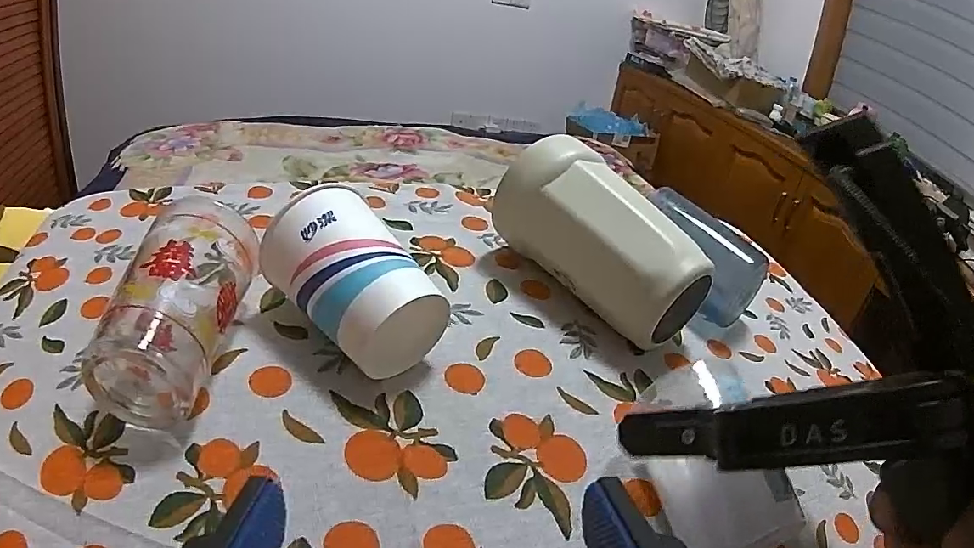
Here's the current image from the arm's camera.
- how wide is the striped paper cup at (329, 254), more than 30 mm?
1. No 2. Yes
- 2. Yes
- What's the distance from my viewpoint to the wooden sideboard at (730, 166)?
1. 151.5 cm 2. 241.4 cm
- 1. 151.5 cm
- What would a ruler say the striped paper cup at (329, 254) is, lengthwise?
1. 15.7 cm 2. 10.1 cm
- 2. 10.1 cm
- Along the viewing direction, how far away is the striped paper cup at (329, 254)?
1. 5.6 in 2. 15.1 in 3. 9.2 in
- 3. 9.2 in
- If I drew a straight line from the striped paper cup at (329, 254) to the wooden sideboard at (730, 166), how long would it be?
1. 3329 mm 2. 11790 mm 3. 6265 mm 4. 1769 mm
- 4. 1769 mm
